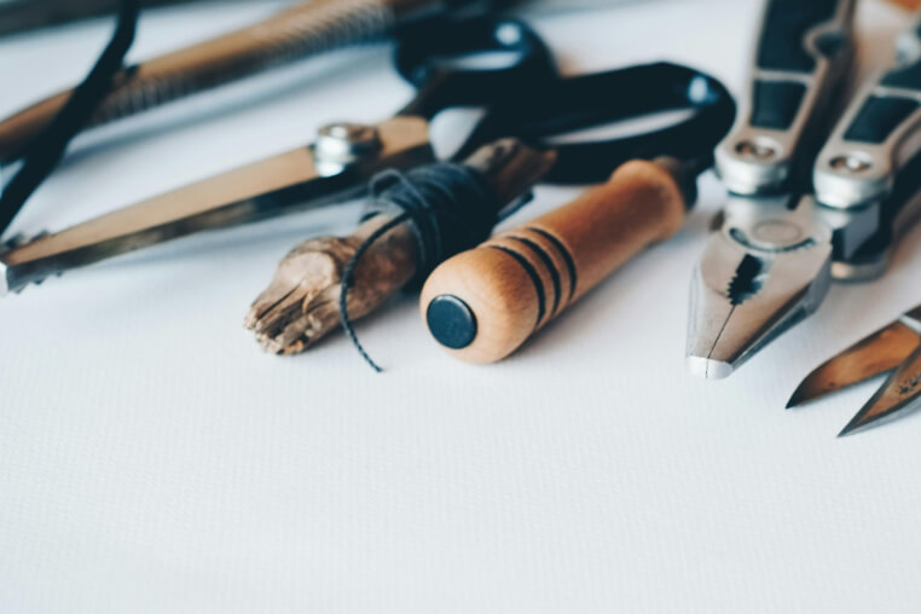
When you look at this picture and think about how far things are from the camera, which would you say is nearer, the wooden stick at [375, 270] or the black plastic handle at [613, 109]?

wooden stick

